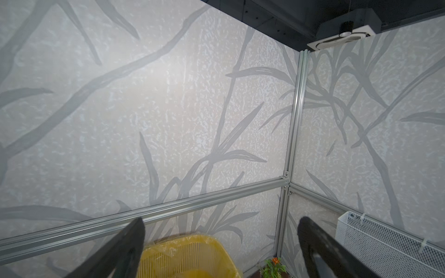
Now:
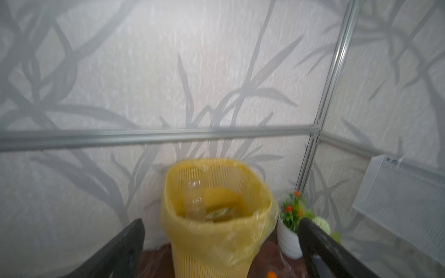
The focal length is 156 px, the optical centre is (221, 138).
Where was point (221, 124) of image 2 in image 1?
[190, 193]
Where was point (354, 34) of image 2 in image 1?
[306, 99]
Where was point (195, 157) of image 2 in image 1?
[161, 235]
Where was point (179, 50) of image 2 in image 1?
[142, 129]
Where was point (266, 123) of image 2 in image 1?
[238, 183]
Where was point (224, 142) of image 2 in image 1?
[194, 212]
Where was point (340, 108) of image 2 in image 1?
[304, 161]
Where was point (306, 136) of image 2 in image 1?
[278, 188]
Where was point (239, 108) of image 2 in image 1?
[209, 174]
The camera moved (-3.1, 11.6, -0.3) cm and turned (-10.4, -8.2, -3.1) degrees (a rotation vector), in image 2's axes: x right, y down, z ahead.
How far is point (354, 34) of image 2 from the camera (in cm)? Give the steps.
Same point in image 1: (306, 99)
Lens distortion: small, but non-square pixels can throw off triangulation
Depth ≈ 60.6 cm
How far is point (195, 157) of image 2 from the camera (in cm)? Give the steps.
Same point in image 1: (161, 235)
Lens distortion: small, but non-square pixels can throw off triangulation
Depth ≈ 54.7 cm
